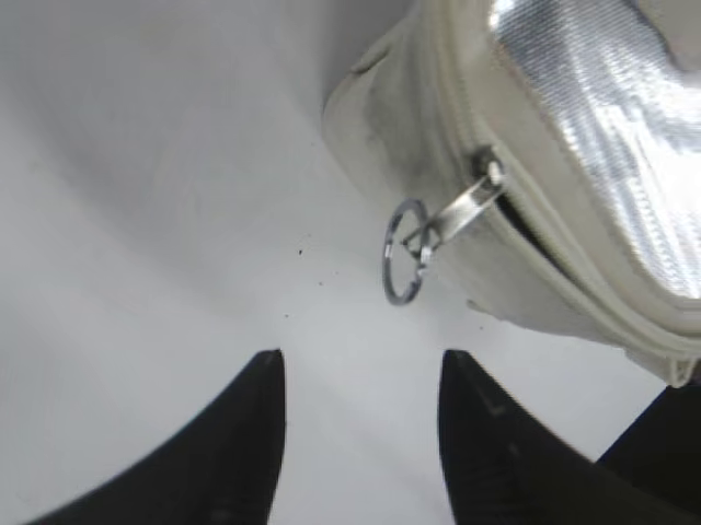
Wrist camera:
camera to the spot at pixel <25, 210> distance pls
I need it in inches. -> About 9.3 inches from the camera.
the spot at pixel <601, 258> further than 10 inches from cam
Reply YES or NO. -> NO.
For this image, determine the depth of the spot at pixel <410, 388>. I need it in inches. -> Close to 11.2 inches.
Out of the spot at pixel <225, 48> and the spot at pixel <610, 323>, which one is the farther away? -> The spot at pixel <225, 48>, by depth.
Could you work out the distance between the spot at pixel <610, 323> and the spot at pixel <601, 258> in inches? -> I'd say 0.7 inches.
